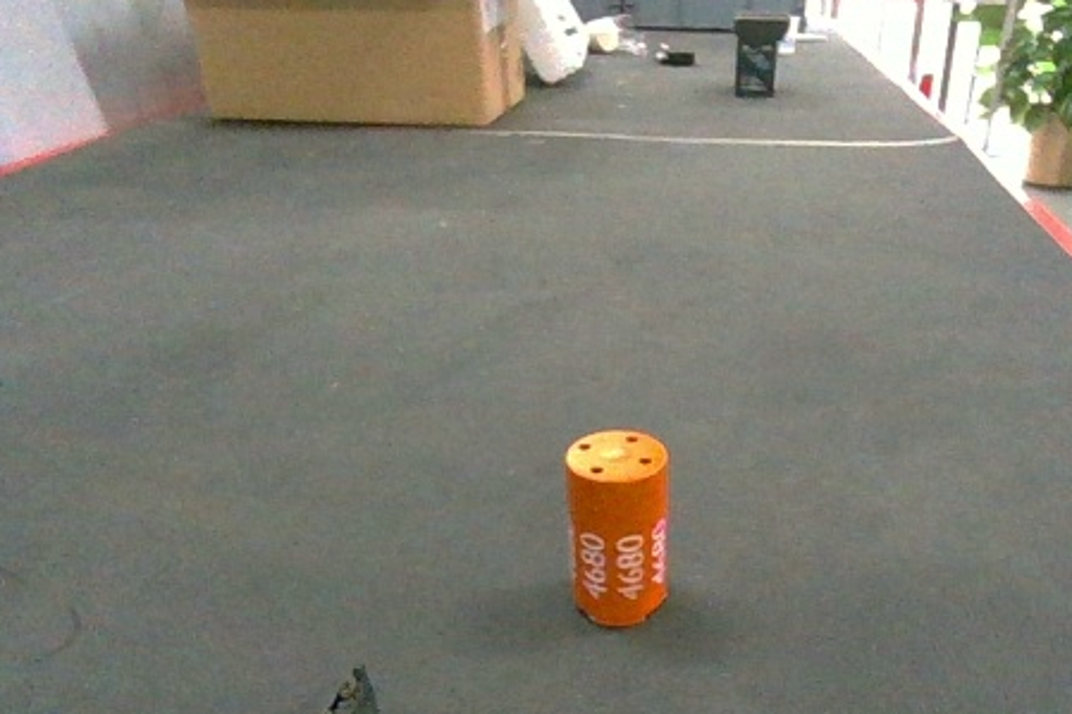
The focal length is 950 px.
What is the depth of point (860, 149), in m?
1.38
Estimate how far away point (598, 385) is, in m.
0.68
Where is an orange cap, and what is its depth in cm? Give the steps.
Pixel: (621, 526)
Endpoints: (617, 431), (617, 626)
Size in the image = 626 - 431 = 195 px
Real size ~ 9.1 cm
Depth = focal length * real size / size in the image = 950 * 9.1 / 195 = 44.3 cm
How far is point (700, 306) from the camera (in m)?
0.82
